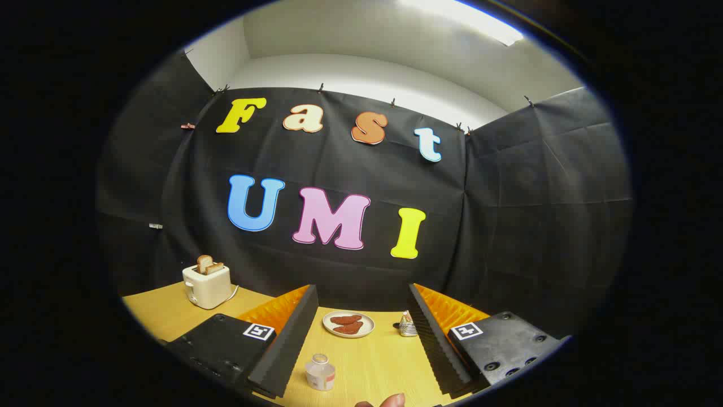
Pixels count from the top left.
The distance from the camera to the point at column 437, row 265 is 94 cm.
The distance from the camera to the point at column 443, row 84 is 144 cm.
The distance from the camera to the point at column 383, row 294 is 88 cm.
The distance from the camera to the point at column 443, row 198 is 99 cm.
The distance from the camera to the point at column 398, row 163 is 97 cm.
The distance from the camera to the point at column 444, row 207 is 99 cm.
